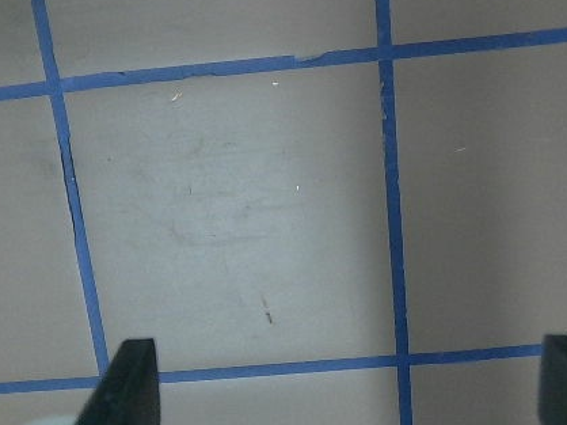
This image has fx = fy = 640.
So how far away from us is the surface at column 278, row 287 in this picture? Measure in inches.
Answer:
Approx. 19in.
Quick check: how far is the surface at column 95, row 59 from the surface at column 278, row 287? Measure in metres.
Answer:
Approx. 0.21m.
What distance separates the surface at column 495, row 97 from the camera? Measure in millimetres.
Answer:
Approx. 444mm.
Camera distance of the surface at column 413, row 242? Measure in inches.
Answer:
Approx. 19in.
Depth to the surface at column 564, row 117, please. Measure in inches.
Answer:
Approx. 18in.
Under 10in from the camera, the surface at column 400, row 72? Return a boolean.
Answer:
False
